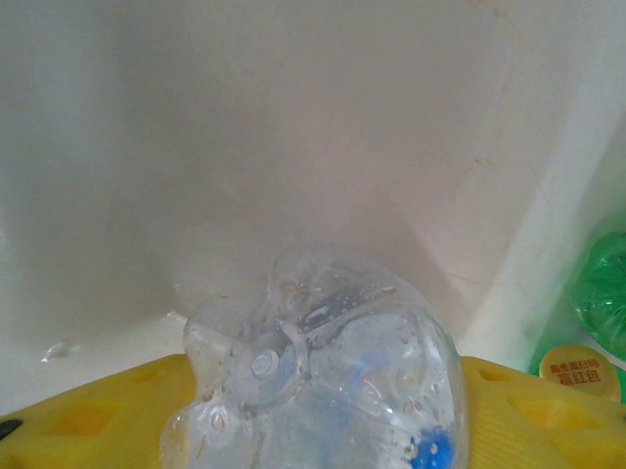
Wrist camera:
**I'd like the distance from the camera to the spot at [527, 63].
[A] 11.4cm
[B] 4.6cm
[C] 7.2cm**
A

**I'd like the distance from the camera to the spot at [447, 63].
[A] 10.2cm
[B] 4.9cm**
A

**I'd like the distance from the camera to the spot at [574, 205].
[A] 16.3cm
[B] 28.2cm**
A

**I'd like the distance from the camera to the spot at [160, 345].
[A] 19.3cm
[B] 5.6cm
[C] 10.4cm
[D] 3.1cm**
C

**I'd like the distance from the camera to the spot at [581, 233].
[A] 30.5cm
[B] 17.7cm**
B

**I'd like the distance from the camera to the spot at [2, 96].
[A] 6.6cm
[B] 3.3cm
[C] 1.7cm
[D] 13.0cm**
A

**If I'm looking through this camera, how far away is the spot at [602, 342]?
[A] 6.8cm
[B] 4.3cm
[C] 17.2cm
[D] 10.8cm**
C

